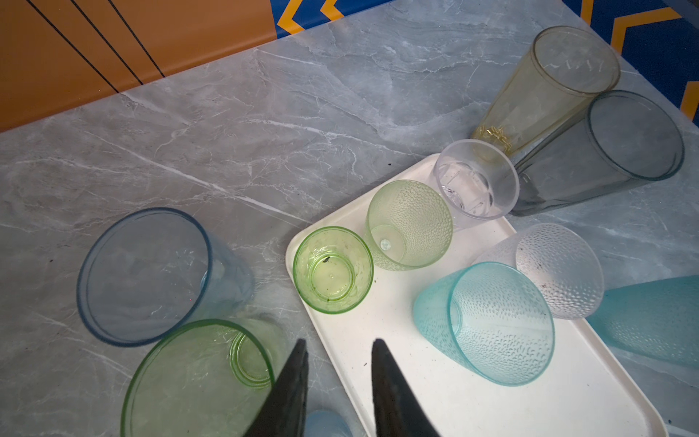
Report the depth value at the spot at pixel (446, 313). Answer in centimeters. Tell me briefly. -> Close to 18.1cm.
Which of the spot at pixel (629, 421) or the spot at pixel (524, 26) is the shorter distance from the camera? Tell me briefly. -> Going with the spot at pixel (629, 421).
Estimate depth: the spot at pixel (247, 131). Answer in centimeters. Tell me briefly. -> About 35.9cm from the camera.
